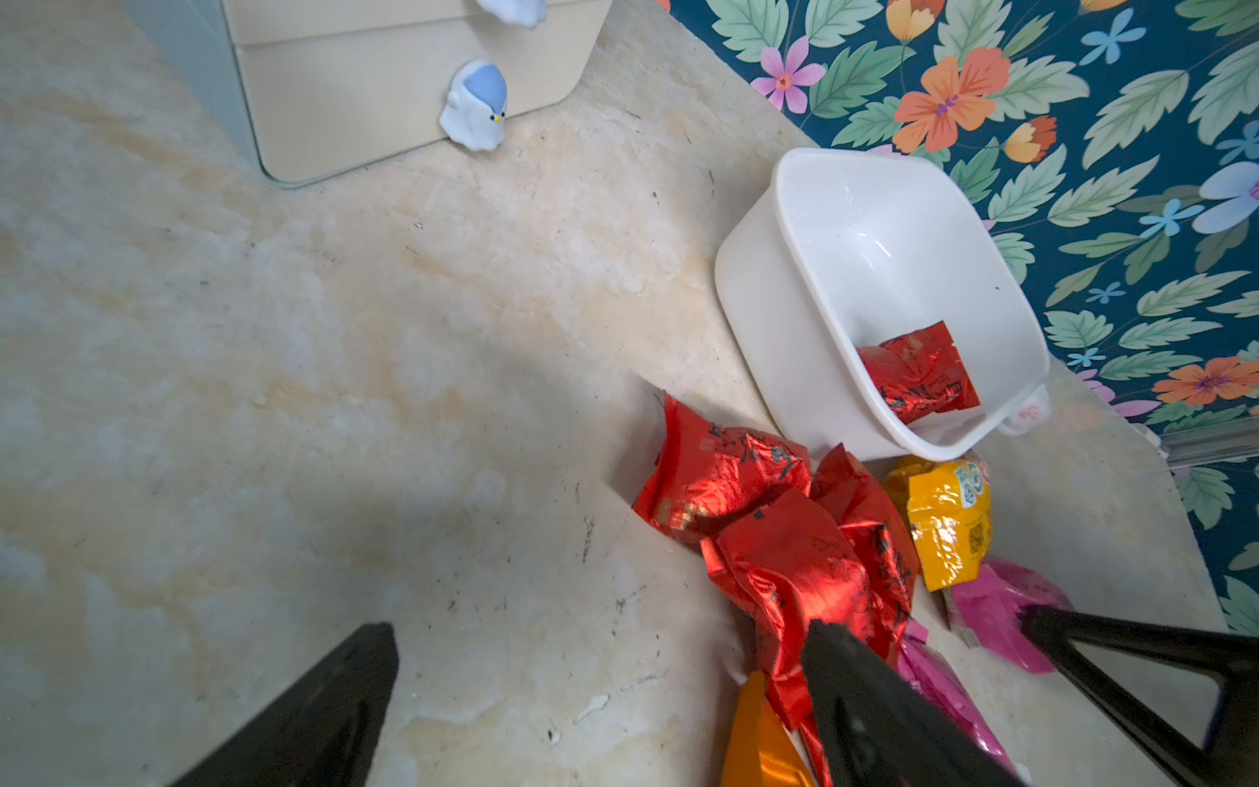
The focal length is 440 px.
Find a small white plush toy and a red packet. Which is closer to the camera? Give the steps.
Small white plush toy: at (474, 113), depth ≈ 18.5 cm
Red packet: at (915, 367), depth ≈ 25.8 cm
Compare the depths: 18.5 < 25.8
Closer: small white plush toy
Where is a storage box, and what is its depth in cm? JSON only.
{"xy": [320, 80], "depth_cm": 14.5}
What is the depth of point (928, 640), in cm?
25.4
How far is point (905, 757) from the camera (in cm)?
6.7
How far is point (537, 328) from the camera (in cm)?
20.1
